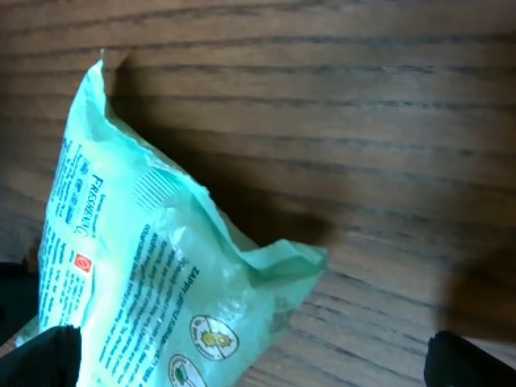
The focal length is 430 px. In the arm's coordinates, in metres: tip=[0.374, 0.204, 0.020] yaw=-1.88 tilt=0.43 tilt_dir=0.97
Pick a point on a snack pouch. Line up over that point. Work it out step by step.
Snack pouch: pixel (178, 296)
Spot straight below the gripper: (274, 322)
Offset right in the image ≈ -0.026 m
Offset up in the image ≈ 0.002 m
Image right, in the arm's axes = (cos(yaw), sin(yaw)) = (cos(-1.88), sin(-1.88)) = (-0.304, -0.953)
Image up, in the arm's axes = (-sin(yaw), cos(yaw)) = (0.953, -0.304)
Move = offset right × image right + offset up × image up = -0.026 × (-0.304, -0.953) + 0.002 × (0.953, -0.304) = (0.010, 0.024) m
Target = tip + move = (0.374, 0.204) + (0.010, 0.024) = (0.384, 0.228) m
Distance to move = √(0.010² + 0.024²) = 0.026 m
Lined up before moving (within 0.02 m)? 0.026 ≥ 0.02, so no
